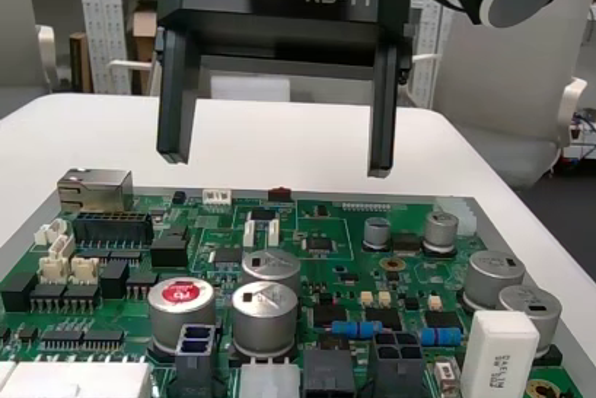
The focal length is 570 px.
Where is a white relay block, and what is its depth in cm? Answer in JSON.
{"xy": [499, 357], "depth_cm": 13.8}
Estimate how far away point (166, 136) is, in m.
0.26
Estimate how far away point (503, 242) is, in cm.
23.1
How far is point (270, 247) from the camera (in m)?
0.22
